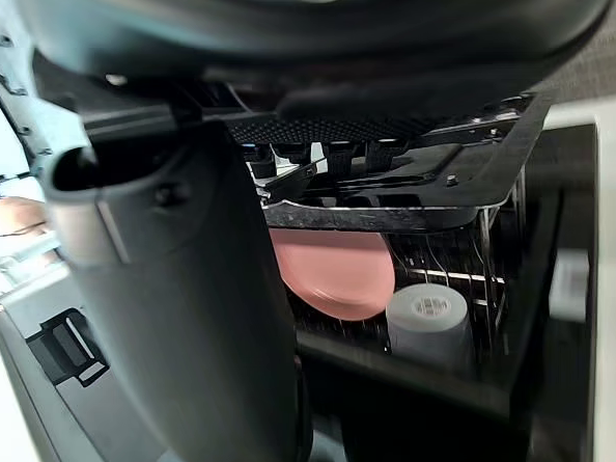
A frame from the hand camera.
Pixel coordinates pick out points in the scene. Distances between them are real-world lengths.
The straight-line distance between the spot at (204, 341) and the spot at (294, 384) is 0.029 m.
From the viewpoint of this photo, the spot at (294, 384) is 0.074 m away.
The distance between the lens and the spot at (200, 452) is 0.063 m.
The estimated distance from the spot at (383, 115) to the spot at (127, 295) is 0.054 m.
The picture puts the spot at (406, 39) at a depth of 0.042 m.
From the lens, the spot at (383, 115) is about 0.058 m away.
The range from the camera to the spot at (204, 341) is 0.056 m.
